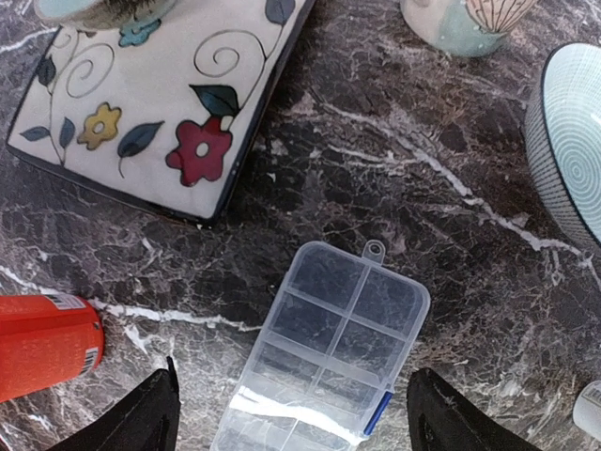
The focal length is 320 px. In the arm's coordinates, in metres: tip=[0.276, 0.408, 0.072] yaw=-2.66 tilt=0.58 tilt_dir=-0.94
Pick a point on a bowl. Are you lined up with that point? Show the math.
Bowl: at (562, 124)
Going straight down, the gripper lands at: (305, 345)
Error right in the picture ≈ 0.117 m
Error up in the picture ≈ 0.095 m
Picture right, in the arm's axes = (cos(yaw), sin(yaw)) = (cos(-2.66), sin(-2.66)) = (-0.886, -0.463)
Picture up, in the arm's axes = (-sin(yaw), cos(yaw)) = (0.463, -0.886)
Move = error right · picture right + error up · picture up = 0.117 · (-0.886, -0.463) + 0.095 · (0.463, -0.886) = (-0.060, -0.138) m
Target = tip + move = (0.276, 0.408) + (-0.060, -0.138) = (0.216, 0.270) m
Distance to move = √((-0.060)² + (-0.138)²) = 0.150 m
Lined up (within 0.02 m)? 0.150 ≥ 0.02, so no
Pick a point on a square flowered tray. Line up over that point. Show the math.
Square flowered tray: at (145, 115)
Going straight down, the gripper lands at: (305, 345)
Error right in the picture ≈ -0.093 m
Error up in the picture ≈ 0.128 m
Picture right, in the arm's axes = (cos(yaw), sin(yaw)) = (cos(-2.66), sin(-2.66)) = (-0.886, -0.463)
Picture up, in the arm's axes = (-sin(yaw), cos(yaw)) = (0.463, -0.886)
Move = error right · picture right + error up · picture up = -0.093 · (-0.886, -0.463) + 0.128 · (0.463, -0.886) = (0.142, -0.070) m
Target = tip + move = (0.276, 0.408) + (0.142, -0.070) = (0.418, 0.338) m
Distance to move = √(0.142² + (-0.070)²) = 0.158 m
Lined up to begin with (within 0.02 m)? 0.158 ≥ 0.02, so no
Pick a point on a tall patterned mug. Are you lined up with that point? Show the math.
Tall patterned mug: at (460, 27)
Going straight down, the gripper lands at: (305, 345)
Error right in the picture ≈ 0.091 m
Error up in the picture ≈ 0.163 m
Picture right, in the arm's axes = (cos(yaw), sin(yaw)) = (cos(-2.66), sin(-2.66)) = (-0.886, -0.463)
Picture up, in the arm's axes = (-sin(yaw), cos(yaw)) = (0.463, -0.886)
Move = error right · picture right + error up · picture up = 0.091 · (-0.886, -0.463) + 0.163 · (0.463, -0.886) = (-0.005, -0.187) m
Target = tip + move = (0.276, 0.408) + (-0.005, -0.187) = (0.271, 0.221) m
Distance to move = √((-0.005)² + (-0.187)²) = 0.187 m
Lined up (within 0.02 m)? 0.187 ≥ 0.02, so no
